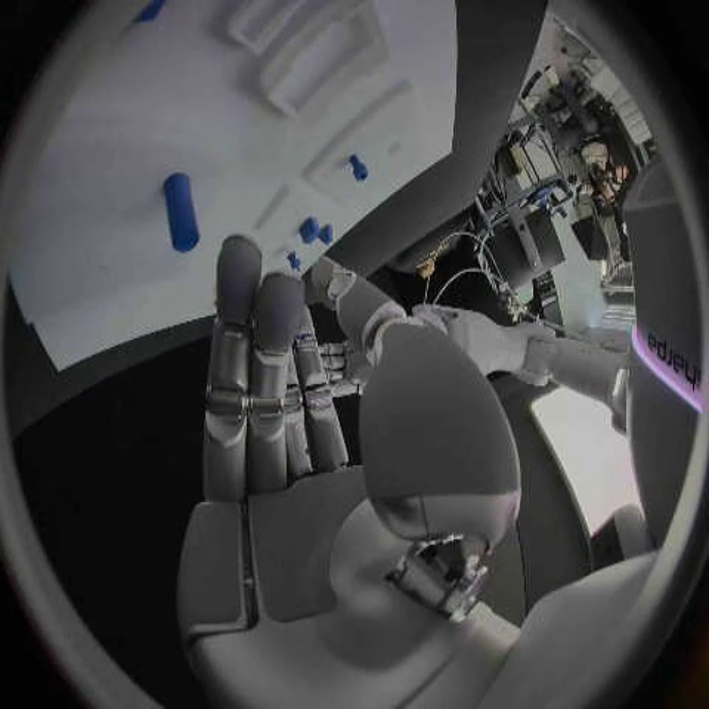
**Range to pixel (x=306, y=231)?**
20.7 centimeters

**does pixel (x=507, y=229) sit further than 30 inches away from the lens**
yes

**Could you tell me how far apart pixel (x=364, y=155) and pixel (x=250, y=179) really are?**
10.9 centimeters

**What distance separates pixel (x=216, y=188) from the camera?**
10.6 centimeters

